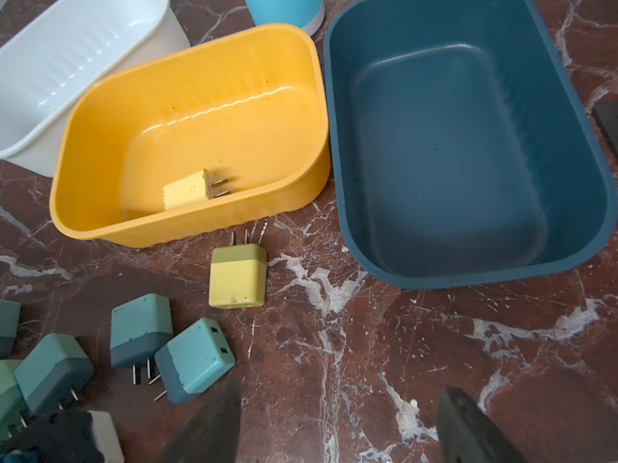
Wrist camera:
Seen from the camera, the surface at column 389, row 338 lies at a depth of 24 centimetres.
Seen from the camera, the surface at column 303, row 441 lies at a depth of 24 centimetres.
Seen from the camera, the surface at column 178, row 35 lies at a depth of 37 centimetres.
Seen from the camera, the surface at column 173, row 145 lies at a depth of 36 centimetres.
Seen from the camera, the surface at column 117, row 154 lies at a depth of 36 centimetres.
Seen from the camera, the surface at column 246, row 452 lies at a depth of 25 centimetres.
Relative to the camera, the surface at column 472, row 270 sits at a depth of 23 centimetres.
